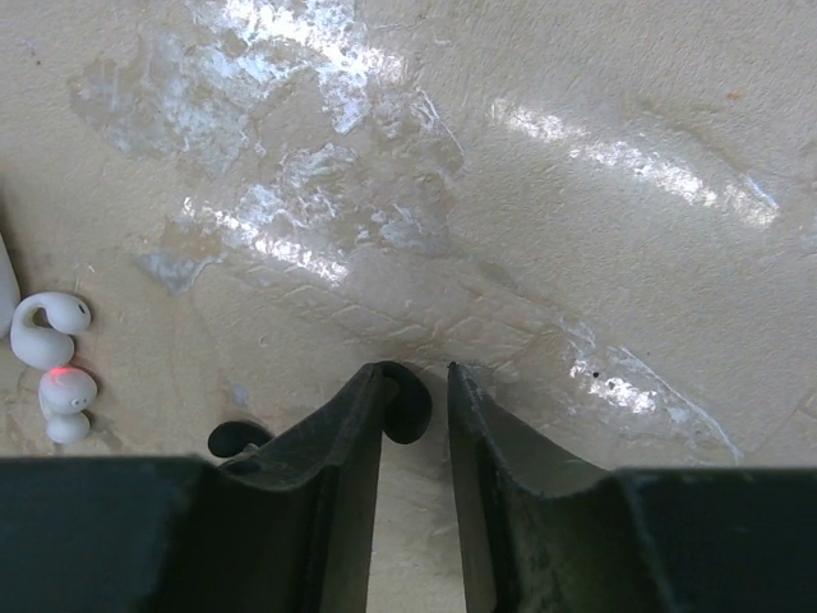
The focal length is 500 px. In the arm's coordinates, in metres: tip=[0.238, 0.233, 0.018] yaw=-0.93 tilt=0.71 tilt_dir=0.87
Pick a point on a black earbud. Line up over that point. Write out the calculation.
Black earbud: pixel (409, 409)
Spot straight below the gripper: (419, 367)
Error right in the picture ≈ -0.002 m
Error up in the picture ≈ -0.013 m
Picture right, in the arm's axes = (cos(yaw), sin(yaw)) = (cos(-0.93), sin(-0.93)) = (0.598, -0.802)
Picture up, in the arm's axes = (-sin(yaw), cos(yaw)) = (0.802, 0.598)
Move = error right · picture right + error up · picture up = -0.002 · (0.598, -0.802) + (-0.013) · (0.802, 0.598) = (-0.012, -0.006) m
Goal = tip + move = (0.238, 0.233) + (-0.012, -0.006) = (0.226, 0.227) m
Distance to move = √((-0.012)² + (-0.006)²) = 0.013 m
Lined up to begin with (within 0.02 m)? 0.013 < 0.02, so yes
